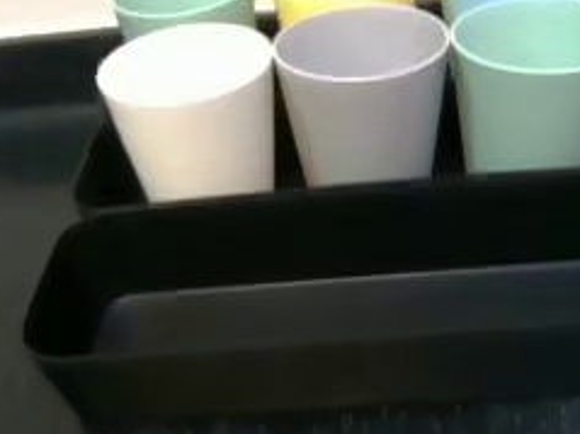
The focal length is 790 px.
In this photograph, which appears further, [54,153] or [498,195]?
[54,153]

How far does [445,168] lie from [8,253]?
21.5 cm

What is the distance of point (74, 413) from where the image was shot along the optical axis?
0.991 feet

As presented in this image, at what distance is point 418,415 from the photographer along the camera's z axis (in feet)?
0.922

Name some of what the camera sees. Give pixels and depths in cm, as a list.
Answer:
- mint green cup [544, 73]: 29.1 cm
- grey cup [365, 86]: 30.5 cm
- black plastic two-compartment tray [391, 338]: 25.5 cm

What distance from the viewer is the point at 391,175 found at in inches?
13.13

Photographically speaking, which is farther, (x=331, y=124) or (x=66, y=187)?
(x=66, y=187)

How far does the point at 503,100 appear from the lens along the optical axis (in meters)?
0.306

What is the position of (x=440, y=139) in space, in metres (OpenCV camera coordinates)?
(0.067, -0.034, 0.351)

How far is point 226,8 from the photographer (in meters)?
0.403

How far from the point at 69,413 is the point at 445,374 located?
14.5cm

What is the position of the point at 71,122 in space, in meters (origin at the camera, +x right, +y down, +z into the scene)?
(-0.132, -0.057, 0.487)

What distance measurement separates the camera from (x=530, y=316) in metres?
0.313

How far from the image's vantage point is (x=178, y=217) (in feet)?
1.068

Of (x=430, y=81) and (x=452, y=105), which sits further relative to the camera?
(x=452, y=105)

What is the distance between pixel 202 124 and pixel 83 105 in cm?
20.1

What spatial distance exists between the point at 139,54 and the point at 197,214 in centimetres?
8.3

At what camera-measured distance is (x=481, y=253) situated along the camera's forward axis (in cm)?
33.2
